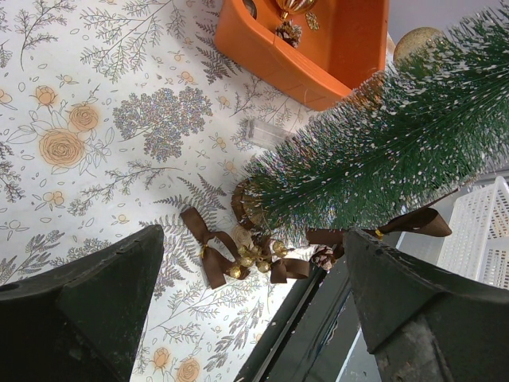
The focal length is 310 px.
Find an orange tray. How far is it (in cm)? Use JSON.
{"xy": [336, 56], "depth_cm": 56.5}
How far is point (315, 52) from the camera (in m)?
0.557
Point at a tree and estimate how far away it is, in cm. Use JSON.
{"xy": [419, 130], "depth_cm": 17.2}
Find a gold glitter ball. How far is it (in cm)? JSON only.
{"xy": [246, 262], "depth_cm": 35.4}
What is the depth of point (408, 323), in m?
0.086
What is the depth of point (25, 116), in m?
0.301
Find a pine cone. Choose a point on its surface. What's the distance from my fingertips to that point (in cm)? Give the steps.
Where the fingertips would meet: at (251, 234), depth ≈ 14.9 cm
Pine cone: at (289, 32), depth ≈ 47.1 cm
Forward = object depth − fingertip depth = 47.1 − 14.9 = 32.2 cm
Right of the fingertips ≈ 5.3 cm
Down from the fingertips ≈ -26.6 cm
Straight-line distance = √(forward² + right² + down²) = √(32.2² + 5.3² + (-26.6)²) = 42.1 cm
